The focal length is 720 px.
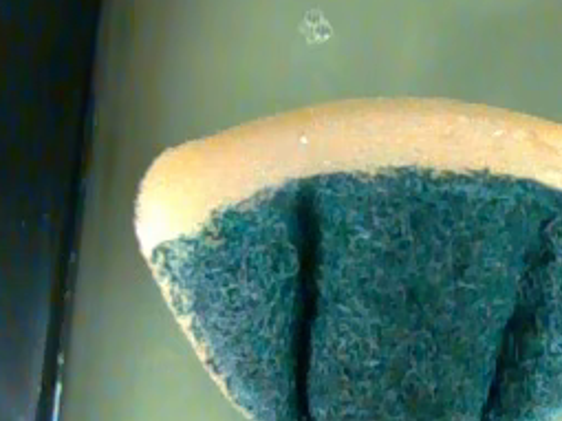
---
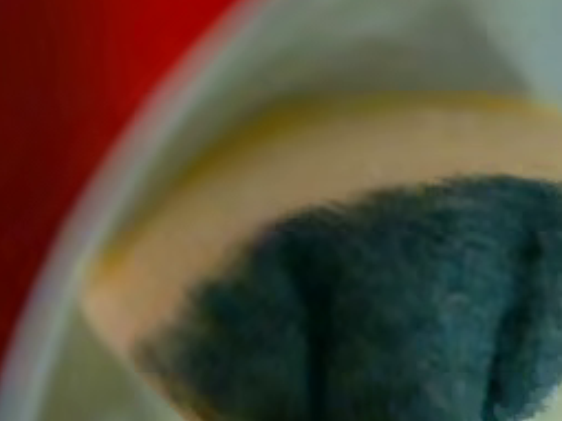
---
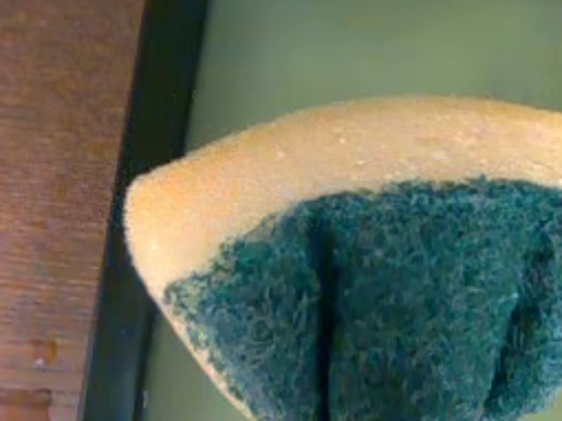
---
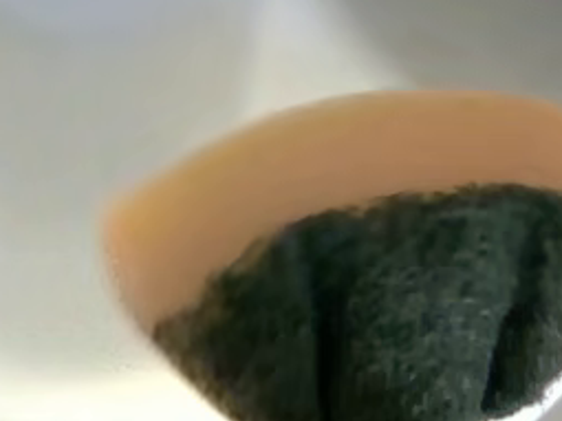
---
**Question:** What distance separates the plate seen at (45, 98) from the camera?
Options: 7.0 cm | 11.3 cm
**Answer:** 11.3 cm

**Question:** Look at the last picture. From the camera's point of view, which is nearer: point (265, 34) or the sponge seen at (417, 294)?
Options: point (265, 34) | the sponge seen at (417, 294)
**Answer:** the sponge seen at (417, 294)

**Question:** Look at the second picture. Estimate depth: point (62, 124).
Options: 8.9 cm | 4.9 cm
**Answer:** 8.9 cm

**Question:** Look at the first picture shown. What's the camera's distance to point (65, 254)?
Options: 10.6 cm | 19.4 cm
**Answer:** 19.4 cm

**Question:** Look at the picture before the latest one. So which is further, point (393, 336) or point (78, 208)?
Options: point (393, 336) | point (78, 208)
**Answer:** point (78, 208)

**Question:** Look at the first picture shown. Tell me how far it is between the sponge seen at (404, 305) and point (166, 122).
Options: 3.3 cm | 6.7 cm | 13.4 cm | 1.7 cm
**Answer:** 13.4 cm

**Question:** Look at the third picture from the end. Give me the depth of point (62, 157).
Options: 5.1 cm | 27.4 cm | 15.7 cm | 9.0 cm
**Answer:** 9.0 cm

